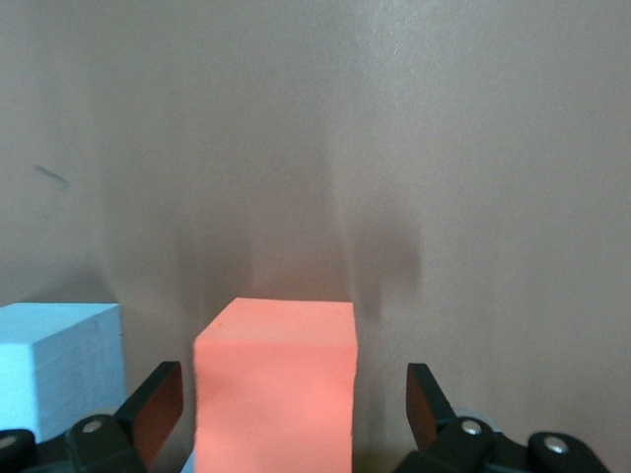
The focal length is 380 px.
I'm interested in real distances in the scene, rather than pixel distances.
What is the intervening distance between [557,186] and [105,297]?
238 millimetres

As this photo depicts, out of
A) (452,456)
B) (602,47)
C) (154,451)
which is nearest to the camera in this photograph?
(452,456)

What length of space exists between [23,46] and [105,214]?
91mm

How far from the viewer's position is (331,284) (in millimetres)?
196

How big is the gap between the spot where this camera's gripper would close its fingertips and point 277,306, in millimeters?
37

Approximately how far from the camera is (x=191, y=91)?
0.189 meters

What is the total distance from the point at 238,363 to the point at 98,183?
12.7 centimetres

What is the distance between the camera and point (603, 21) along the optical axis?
0.582ft

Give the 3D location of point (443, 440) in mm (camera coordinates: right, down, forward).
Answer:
(32, 52, 98)

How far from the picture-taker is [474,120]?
18.5 centimetres

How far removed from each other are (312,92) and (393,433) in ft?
0.594

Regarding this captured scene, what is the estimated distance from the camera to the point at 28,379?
0.145 meters

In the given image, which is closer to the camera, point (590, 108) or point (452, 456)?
point (452, 456)

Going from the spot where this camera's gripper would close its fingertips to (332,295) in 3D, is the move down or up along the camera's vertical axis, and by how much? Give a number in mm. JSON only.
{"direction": "up", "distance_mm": 34}

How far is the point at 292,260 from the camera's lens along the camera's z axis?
0.196 metres

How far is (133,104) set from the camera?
0.191 m

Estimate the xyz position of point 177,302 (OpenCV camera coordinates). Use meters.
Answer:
(-0.074, 0.032, 0.201)

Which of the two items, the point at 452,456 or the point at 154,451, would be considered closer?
the point at 452,456

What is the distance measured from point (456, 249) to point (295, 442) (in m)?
0.117

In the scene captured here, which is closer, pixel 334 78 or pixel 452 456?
pixel 452 456

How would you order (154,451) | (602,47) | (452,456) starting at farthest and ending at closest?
(602,47), (154,451), (452,456)

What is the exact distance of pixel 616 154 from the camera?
18.3 cm

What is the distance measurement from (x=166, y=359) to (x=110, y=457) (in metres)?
0.125

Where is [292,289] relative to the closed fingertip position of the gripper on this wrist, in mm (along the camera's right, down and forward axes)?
(-3, -37, 33)

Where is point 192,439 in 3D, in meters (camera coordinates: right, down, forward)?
(-0.069, 0.109, 0.208)

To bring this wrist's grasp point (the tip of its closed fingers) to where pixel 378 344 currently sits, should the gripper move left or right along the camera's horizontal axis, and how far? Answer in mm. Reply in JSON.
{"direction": "right", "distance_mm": 41}

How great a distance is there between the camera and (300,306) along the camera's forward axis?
18.5cm
